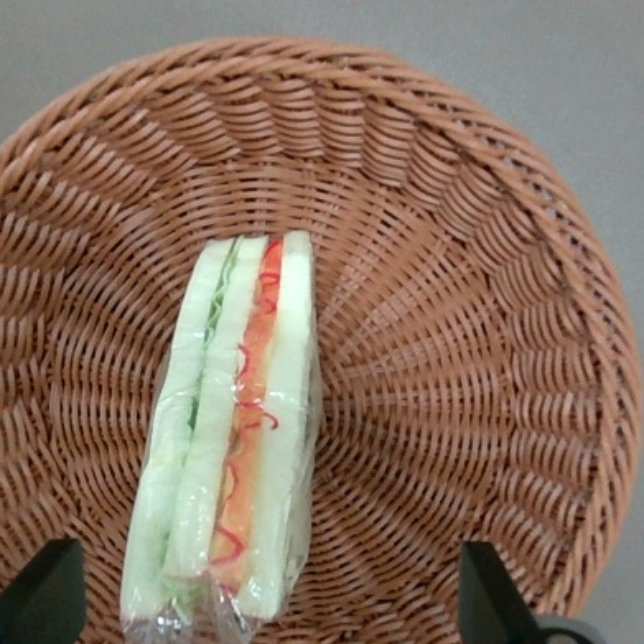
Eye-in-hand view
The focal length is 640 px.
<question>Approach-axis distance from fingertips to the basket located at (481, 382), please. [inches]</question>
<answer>That'd be 5 inches.</answer>
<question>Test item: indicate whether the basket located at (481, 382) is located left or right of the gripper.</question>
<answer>Right, I think.</answer>
